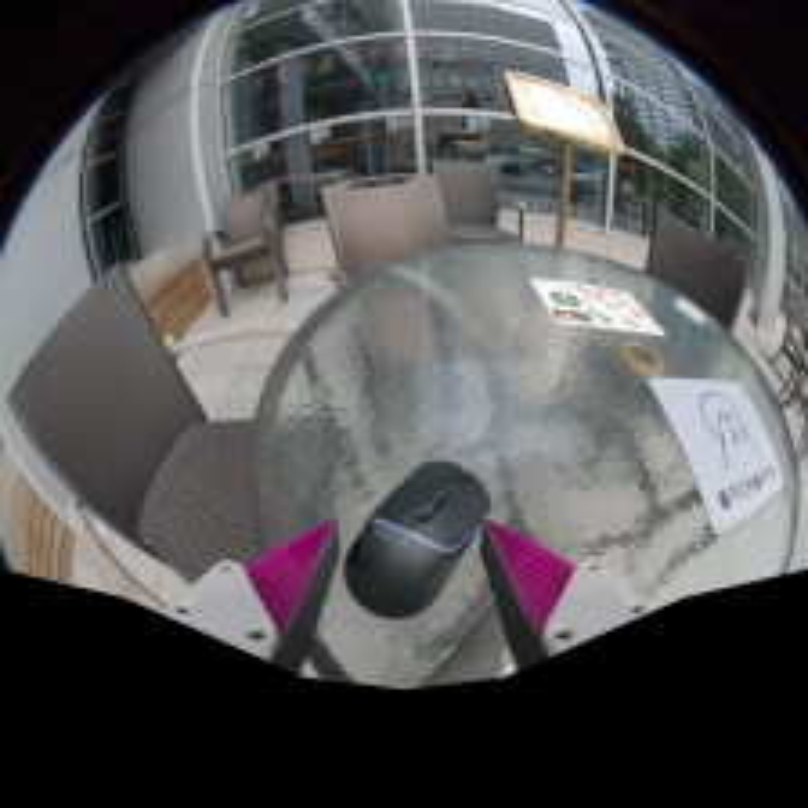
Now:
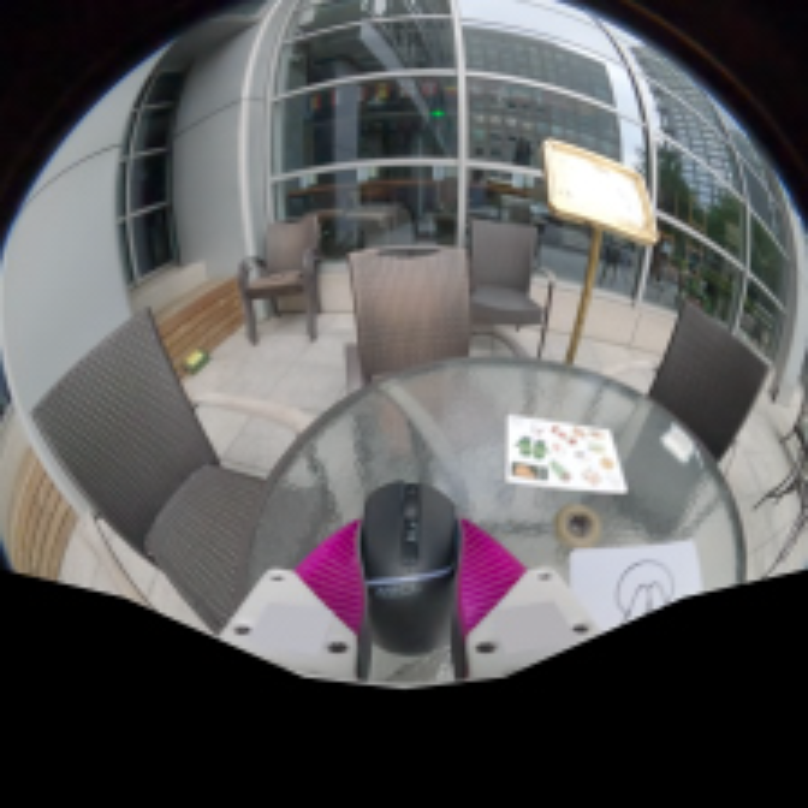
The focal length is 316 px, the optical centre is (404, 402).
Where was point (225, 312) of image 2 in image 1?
[192, 291]
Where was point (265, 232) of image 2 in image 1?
[223, 206]
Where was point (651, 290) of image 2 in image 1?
[616, 221]
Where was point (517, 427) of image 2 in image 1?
[543, 285]
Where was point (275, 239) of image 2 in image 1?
[235, 210]
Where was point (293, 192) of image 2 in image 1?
[247, 165]
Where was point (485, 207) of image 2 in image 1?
[441, 154]
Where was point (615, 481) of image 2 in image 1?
[651, 327]
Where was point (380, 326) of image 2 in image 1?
[361, 253]
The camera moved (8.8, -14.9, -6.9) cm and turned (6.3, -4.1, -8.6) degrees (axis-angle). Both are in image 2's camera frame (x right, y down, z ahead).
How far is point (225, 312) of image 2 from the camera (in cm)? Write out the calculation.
Match in image 1: (192, 291)
Lens distortion: too large to triangulate
Estimated depth ≈ 248.8 cm
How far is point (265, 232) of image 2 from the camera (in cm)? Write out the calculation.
Match in image 1: (223, 206)
Lens distortion: too large to triangulate
Estimated depth ≈ 244.9 cm
